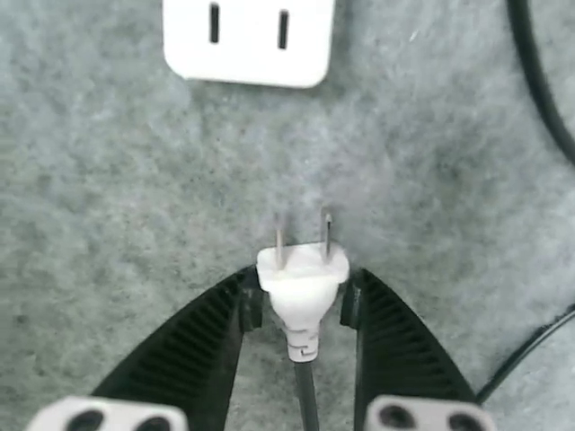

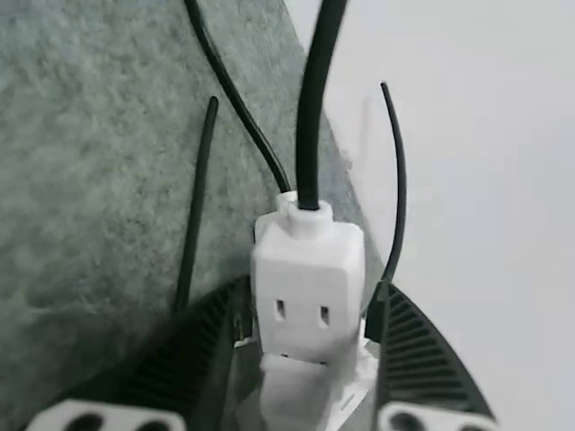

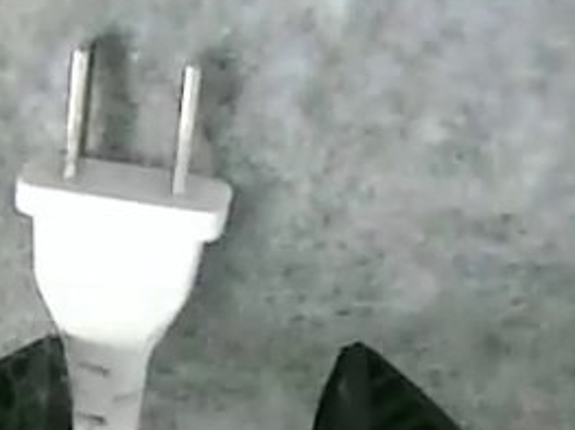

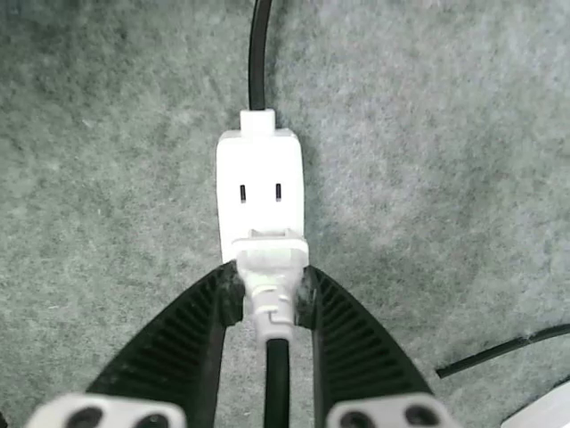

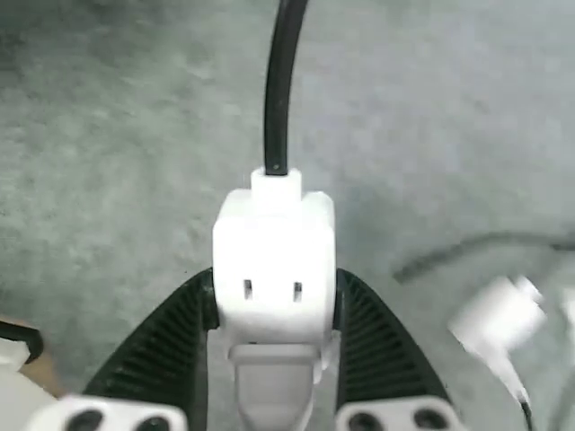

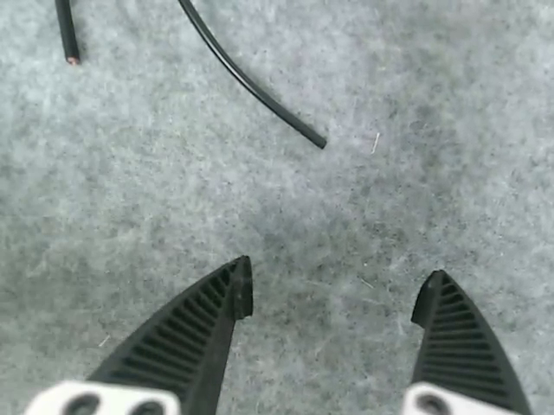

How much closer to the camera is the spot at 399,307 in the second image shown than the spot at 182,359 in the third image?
2.4 cm
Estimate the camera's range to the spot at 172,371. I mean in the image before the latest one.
8.5 cm
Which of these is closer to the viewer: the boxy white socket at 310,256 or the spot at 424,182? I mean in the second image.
the boxy white socket at 310,256
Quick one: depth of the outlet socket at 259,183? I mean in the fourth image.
13.2 cm
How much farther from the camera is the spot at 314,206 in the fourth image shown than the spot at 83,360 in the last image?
2.6 cm
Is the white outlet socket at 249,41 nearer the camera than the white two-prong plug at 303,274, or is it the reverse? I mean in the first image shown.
the white outlet socket
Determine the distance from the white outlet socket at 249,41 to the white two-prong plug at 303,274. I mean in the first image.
6.0 cm
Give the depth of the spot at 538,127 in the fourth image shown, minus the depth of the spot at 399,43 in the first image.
5.1 cm
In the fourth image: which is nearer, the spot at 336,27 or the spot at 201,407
the spot at 201,407
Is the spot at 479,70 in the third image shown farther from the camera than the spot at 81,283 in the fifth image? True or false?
false
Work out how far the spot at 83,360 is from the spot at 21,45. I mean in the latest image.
10.8 cm
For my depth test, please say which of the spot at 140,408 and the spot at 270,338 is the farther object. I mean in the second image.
the spot at 270,338
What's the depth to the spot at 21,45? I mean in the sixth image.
13.0 cm
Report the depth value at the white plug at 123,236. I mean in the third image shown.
11.2 cm
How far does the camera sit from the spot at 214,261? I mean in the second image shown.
14.5 cm
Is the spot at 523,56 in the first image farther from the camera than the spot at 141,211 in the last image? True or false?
false
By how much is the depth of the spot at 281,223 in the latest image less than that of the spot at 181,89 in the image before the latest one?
5.2 cm
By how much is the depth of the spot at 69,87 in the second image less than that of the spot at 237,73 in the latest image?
2.2 cm
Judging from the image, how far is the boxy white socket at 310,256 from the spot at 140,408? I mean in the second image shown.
5.2 cm
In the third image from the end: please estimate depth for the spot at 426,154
14.9 cm
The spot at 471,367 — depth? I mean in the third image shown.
13.4 cm
